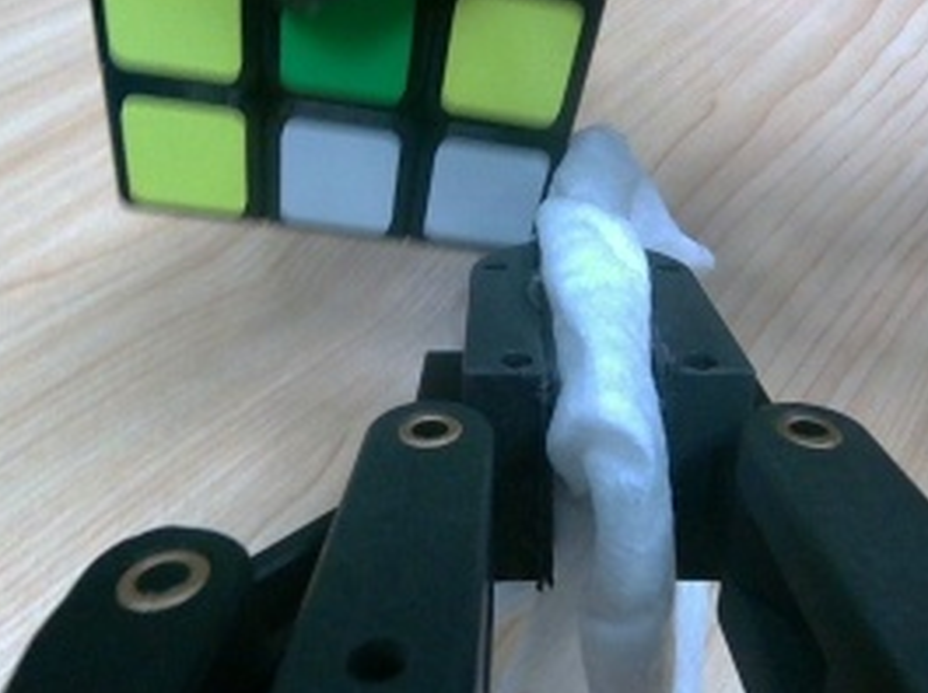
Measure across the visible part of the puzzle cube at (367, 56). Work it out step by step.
Physical span ~ 5.4 cm
Edges: (103, 56), (586, 56)
Span in the image = 586 - 103 = 483 px
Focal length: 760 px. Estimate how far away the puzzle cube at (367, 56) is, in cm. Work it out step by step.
Distance from the camera = focal length * physical span / span in the image = 760 * 5.4 / 483 = 8.5 cm
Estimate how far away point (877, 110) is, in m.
0.238
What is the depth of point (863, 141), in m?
0.227
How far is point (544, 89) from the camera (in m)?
0.089
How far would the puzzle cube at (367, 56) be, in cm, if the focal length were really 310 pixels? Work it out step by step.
Distance from the camera = focal length * physical span / span in the image = 310 * 5.4 / 483 = 3.5 cm
